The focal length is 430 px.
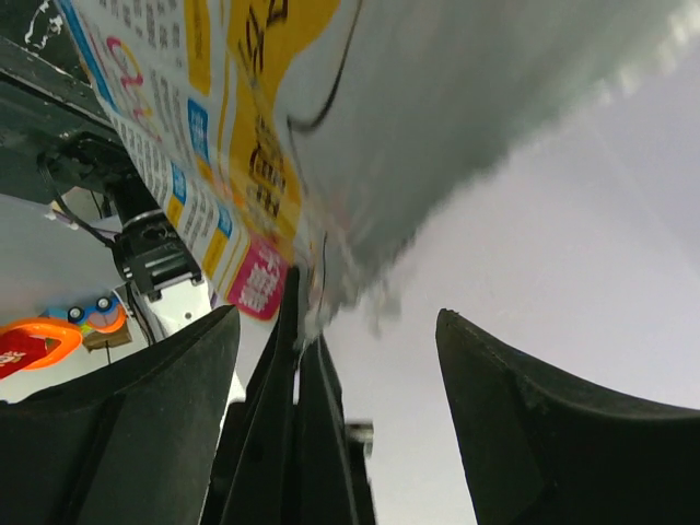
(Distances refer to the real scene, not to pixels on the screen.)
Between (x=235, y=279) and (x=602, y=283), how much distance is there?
556mm

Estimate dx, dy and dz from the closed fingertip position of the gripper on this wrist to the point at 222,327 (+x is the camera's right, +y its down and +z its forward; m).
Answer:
(-0.034, 0.000, -0.020)

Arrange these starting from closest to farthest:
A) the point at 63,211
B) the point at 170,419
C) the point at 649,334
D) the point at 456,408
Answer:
the point at 170,419 → the point at 456,408 → the point at 63,211 → the point at 649,334

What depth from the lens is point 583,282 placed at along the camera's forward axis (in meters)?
0.604

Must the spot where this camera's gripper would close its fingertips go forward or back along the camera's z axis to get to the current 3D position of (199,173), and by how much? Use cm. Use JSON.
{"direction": "forward", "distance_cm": 5.3}

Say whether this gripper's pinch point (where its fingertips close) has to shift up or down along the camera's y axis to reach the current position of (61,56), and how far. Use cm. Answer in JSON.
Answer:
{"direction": "up", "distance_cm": 18.2}

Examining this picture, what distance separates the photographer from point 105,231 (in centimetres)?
56.2

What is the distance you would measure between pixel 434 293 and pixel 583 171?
0.281 metres

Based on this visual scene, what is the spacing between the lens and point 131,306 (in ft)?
2.611

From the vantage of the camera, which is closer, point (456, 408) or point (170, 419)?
point (170, 419)

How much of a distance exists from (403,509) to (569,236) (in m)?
0.469

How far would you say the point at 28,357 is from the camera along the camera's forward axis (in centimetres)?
69.5

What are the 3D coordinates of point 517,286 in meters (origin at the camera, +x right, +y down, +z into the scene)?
(0.258, 0.029, 0.626)

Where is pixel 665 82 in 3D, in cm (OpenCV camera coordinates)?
(46.5, -26.4, 60.8)

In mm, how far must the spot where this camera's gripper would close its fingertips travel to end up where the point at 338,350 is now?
547

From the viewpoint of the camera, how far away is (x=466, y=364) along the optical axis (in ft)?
0.377

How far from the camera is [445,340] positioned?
0.449ft

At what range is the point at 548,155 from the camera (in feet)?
2.090

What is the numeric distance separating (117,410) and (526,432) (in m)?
0.072

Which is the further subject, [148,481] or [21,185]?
[21,185]

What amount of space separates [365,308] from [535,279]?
0.257 metres

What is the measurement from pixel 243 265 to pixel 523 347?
507 millimetres

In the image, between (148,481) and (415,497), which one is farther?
(415,497)

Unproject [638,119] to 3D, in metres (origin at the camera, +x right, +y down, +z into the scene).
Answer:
(0.429, -0.212, 0.612)

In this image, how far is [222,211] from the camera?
222 mm

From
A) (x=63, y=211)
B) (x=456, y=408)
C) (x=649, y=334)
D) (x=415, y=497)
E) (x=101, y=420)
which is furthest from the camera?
(x=415, y=497)

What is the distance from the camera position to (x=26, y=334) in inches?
27.25
